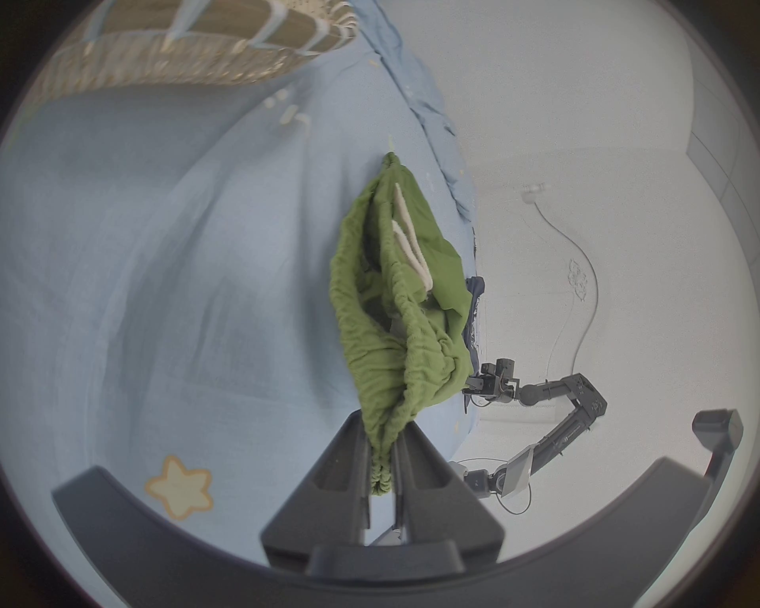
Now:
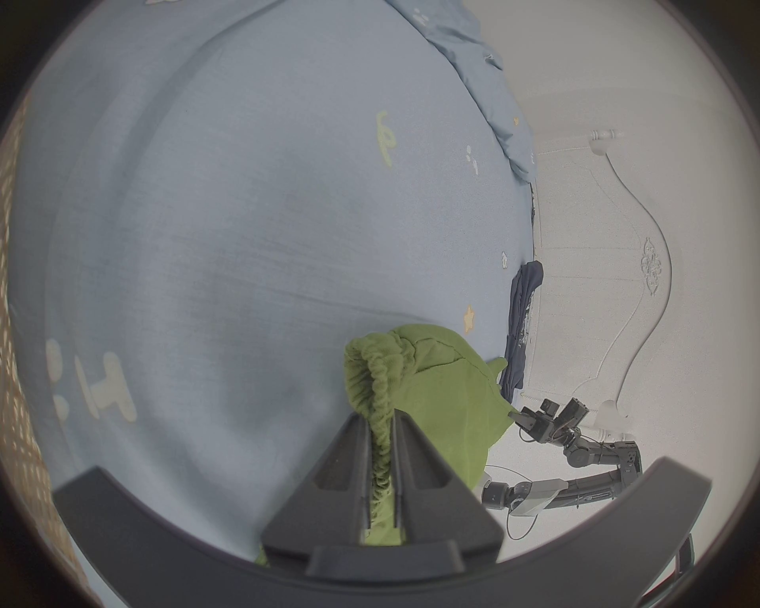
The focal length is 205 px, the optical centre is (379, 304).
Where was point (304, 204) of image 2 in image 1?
[367, 147]
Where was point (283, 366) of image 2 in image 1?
[354, 189]
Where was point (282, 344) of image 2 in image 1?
[356, 181]
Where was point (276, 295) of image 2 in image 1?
[357, 164]
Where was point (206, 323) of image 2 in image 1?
[336, 151]
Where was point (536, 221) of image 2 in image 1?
[478, 256]
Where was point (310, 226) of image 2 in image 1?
[368, 154]
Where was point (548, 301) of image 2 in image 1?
[493, 317]
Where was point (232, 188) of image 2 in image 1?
[349, 125]
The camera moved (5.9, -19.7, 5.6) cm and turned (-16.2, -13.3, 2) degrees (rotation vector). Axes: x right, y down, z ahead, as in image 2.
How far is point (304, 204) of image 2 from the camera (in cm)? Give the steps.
In image 1: (367, 147)
Lens distortion: too large to triangulate
Depth by eye ≈ 9.8 cm
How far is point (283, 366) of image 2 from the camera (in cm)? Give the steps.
In image 1: (354, 189)
Lens distortion: too large to triangulate
Depth by eye ≈ 9.7 cm
